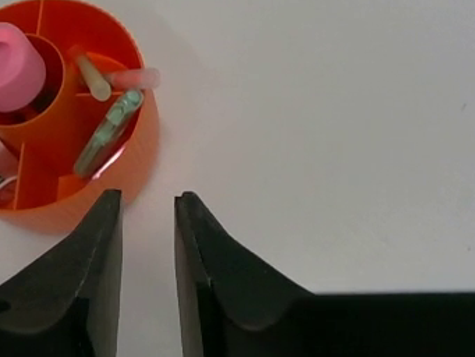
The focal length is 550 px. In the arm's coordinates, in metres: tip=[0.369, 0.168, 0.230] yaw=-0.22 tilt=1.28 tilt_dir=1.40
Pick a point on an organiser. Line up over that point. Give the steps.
Organiser: pixel (56, 208)
Spot straight below the gripper: (206, 303)
Offset right in the image ≈ -0.079 m
Offset up in the image ≈ 0.045 m
Image right, in the arm's axes = (cos(yaw), sin(yaw)) = (cos(-0.22), sin(-0.22)) = (0.976, -0.218)
Image up, in the arm's axes = (-sin(yaw), cos(yaw)) = (0.218, 0.976)
Move = offset right × image right + offset up × image up = -0.079 × (0.976, -0.218) + 0.045 × (0.218, 0.976) = (-0.067, 0.061) m
Goal = tip + move = (0.369, 0.168) + (-0.067, 0.061) = (0.302, 0.229) m
Length of the move = √((-0.067)² + 0.061²) = 0.091 m
Lined up before the move (within 0.02 m)? 0.091 ≥ 0.02, so no
